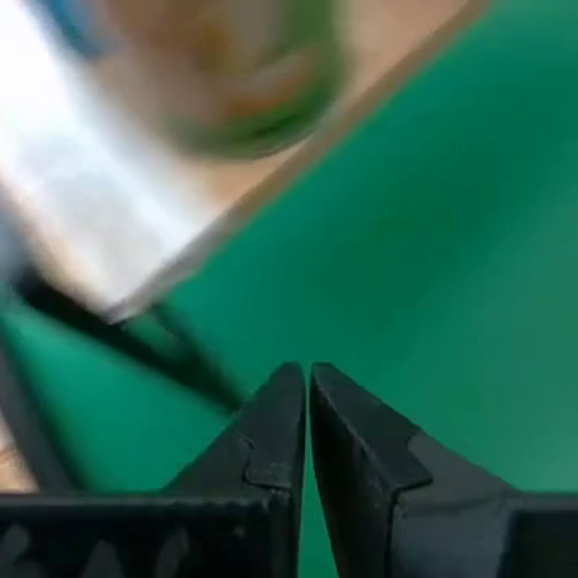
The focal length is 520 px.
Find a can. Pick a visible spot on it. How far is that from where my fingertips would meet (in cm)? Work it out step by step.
Where the fingertips would meet: at (306, 385), depth ≈ 11.0 cm
Can: at (238, 58), depth ≈ 12.9 cm
Forward = object depth - fingertip depth = 12.9 - 11.0 = 1.9 cm
Right of the fingertips ≈ -1.5 cm
Down from the fingertips ≈ -7.8 cm
Distance = √(forward² + right² + down²) = √(1.9² + (-1.5)² + (-7.8)²) = 8.2 cm
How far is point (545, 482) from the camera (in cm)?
23.0
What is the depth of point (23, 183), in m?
0.17
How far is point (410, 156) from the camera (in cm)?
30.2
